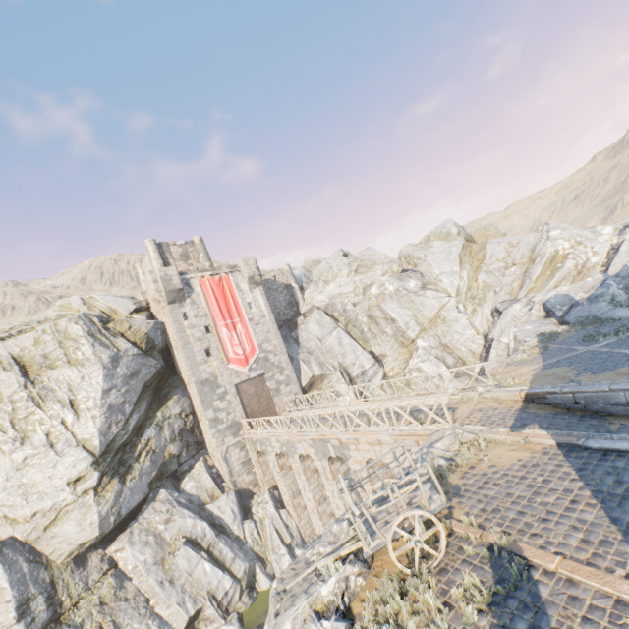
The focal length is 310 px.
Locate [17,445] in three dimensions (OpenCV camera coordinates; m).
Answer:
(-17.22, 7.60, 18.22)

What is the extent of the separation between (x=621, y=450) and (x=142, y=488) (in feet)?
78.4

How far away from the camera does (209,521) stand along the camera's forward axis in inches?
835

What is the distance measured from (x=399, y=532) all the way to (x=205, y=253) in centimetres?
3195

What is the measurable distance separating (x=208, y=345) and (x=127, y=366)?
5877 millimetres

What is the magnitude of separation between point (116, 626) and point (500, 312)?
107 ft

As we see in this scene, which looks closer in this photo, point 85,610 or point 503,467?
point 503,467

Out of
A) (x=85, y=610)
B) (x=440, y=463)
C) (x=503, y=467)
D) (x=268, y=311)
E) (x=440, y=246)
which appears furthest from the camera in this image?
(x=440, y=246)

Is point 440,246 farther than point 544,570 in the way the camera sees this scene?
Yes

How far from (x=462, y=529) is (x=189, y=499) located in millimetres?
20536

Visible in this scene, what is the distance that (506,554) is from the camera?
19.4 feet

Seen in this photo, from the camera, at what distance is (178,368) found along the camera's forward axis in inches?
1033

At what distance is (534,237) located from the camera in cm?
2848

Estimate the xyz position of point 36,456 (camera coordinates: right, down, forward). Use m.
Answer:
(-16.10, 8.23, 18.23)

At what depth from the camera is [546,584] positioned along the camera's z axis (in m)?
5.17

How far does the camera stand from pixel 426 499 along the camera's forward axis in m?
6.53

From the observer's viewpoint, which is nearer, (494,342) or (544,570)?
(544,570)

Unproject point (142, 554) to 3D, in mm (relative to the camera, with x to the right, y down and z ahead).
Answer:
(-10086, 14052, 18391)

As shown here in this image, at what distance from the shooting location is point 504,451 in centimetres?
936

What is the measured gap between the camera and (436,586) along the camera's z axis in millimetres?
5883

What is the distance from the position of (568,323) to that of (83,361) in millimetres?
32423

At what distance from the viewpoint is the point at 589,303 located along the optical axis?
839 inches

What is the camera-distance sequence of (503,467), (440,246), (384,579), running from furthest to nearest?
1. (440,246)
2. (503,467)
3. (384,579)
